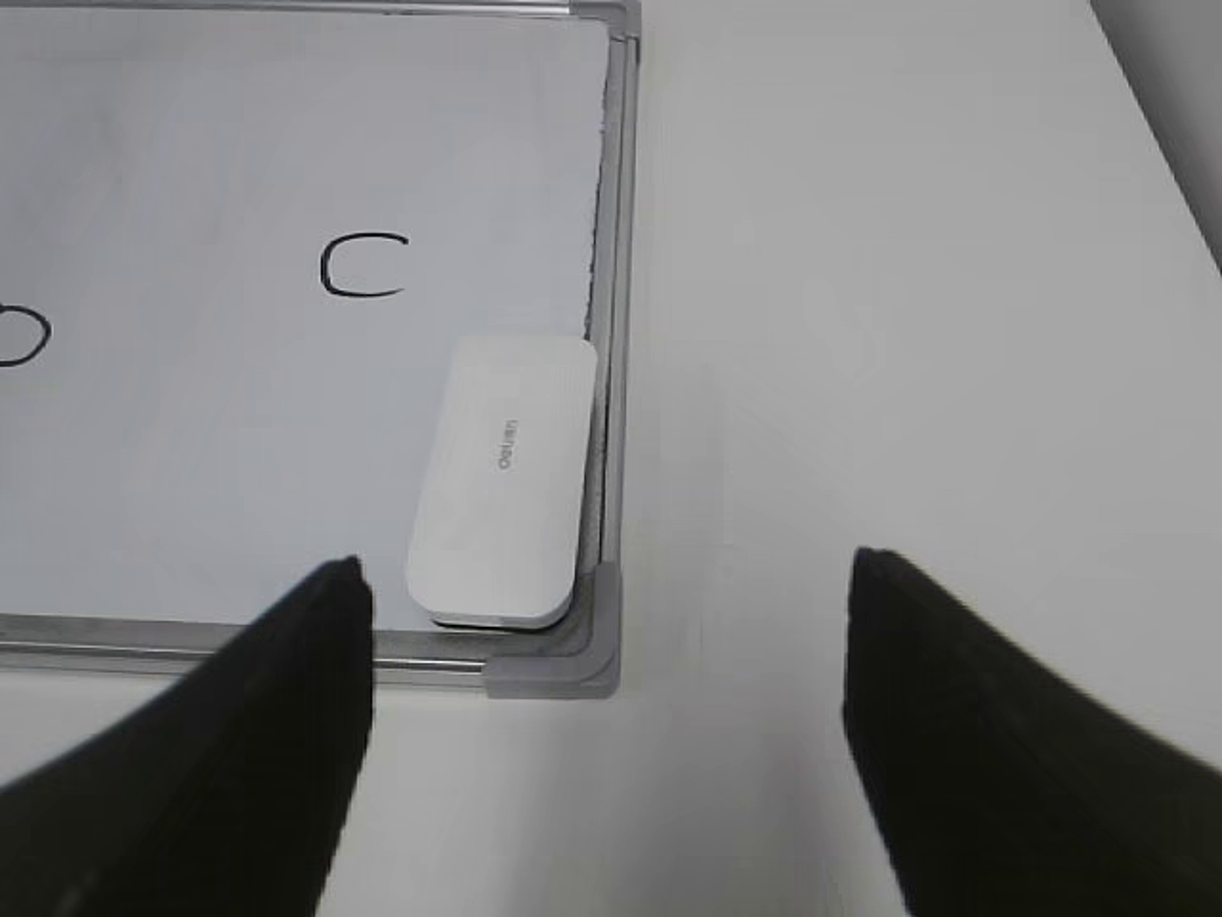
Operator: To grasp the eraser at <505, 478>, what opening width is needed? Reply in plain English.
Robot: A grasp on the eraser at <505, 478> requires a jaw opening of about 6.0 cm.
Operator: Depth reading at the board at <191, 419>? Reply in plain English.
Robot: Looking through the camera, the board at <191, 419> is about 40.3 cm away.
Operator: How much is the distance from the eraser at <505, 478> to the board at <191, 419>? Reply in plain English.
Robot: Measured in 3D, the distance from the eraser at <505, 478> to the board at <191, 419> is 15.0 cm.
